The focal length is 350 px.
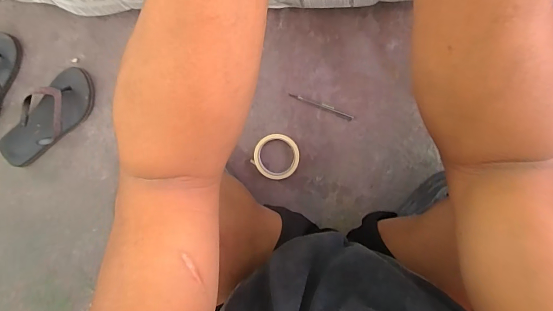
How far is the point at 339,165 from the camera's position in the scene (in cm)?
76.1

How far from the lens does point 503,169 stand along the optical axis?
26.0 cm

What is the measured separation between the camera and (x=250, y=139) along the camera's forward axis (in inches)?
30.32

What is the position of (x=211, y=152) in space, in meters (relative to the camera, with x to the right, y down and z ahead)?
(-0.048, -0.003, 0.257)

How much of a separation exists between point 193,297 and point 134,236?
0.189 ft

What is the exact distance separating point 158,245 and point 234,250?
199 millimetres

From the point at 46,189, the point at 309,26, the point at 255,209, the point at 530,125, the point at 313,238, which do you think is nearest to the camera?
the point at 530,125

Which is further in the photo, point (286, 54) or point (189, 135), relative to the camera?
point (286, 54)

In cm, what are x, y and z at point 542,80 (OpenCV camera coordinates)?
(16.5, -4.7, 21.6)

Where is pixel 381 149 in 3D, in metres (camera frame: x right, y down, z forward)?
(0.225, -0.013, 0.747)

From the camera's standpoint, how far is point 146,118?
0.226m

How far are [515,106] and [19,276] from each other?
3.465 feet

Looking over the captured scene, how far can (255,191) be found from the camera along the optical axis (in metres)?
0.787

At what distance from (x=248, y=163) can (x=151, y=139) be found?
54.2 centimetres

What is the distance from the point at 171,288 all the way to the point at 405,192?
2.091 ft

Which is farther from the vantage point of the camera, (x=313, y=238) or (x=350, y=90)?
(x=350, y=90)

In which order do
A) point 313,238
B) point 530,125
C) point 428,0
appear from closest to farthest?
point 428,0
point 530,125
point 313,238

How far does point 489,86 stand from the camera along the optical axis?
219 mm

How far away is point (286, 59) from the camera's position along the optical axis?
29.20 inches

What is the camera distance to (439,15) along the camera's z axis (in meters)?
0.208

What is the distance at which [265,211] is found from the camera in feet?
1.629

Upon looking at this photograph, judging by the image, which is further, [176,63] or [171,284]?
[171,284]

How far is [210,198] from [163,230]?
52 millimetres
